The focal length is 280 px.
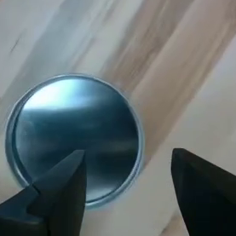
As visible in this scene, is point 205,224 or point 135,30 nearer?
point 205,224

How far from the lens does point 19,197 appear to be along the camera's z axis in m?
0.07

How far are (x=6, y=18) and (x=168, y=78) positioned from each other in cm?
14.2

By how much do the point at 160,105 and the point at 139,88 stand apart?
0.02 metres

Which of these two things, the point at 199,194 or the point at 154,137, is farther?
the point at 154,137

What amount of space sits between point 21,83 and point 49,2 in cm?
6.9

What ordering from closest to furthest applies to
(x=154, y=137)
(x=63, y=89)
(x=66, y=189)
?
(x=66, y=189)
(x=63, y=89)
(x=154, y=137)

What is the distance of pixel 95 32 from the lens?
0.735ft

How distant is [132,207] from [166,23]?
0.516ft

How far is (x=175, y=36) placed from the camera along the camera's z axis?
227 mm

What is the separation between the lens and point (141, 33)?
22.6 cm

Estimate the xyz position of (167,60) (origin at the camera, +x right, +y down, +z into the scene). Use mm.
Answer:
(40, -47, 229)

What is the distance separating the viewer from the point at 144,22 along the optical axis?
225mm

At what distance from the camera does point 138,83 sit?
230 mm

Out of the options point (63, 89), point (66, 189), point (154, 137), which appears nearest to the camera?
point (66, 189)

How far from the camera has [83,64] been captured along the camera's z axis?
0.23m

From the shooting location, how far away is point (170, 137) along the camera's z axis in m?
0.23

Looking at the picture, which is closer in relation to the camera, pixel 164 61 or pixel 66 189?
pixel 66 189

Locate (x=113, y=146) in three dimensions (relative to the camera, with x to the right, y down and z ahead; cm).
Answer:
(-0.4, 2.2, 21.6)

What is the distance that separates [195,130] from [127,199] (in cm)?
8.2

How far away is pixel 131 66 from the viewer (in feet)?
0.75

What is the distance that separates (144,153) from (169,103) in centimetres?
4.7

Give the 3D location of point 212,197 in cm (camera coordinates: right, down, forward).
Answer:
(2.5, 2.1, 7.5)
